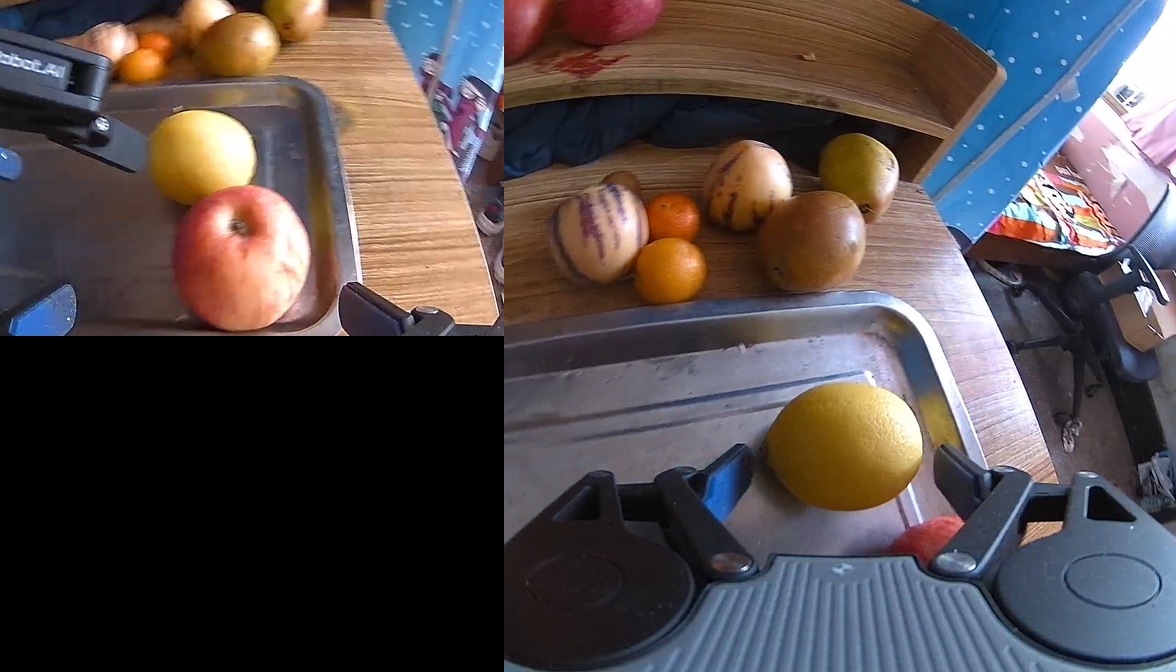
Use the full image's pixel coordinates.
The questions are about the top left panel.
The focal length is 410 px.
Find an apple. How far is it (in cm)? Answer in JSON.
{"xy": [240, 256], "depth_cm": 16.2}
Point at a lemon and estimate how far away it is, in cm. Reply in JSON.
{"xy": [202, 154], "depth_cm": 21.5}
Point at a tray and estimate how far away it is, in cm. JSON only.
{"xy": [333, 160], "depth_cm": 23.9}
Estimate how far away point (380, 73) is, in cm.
31.2
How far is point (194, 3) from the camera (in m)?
0.33
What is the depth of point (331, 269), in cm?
20.0
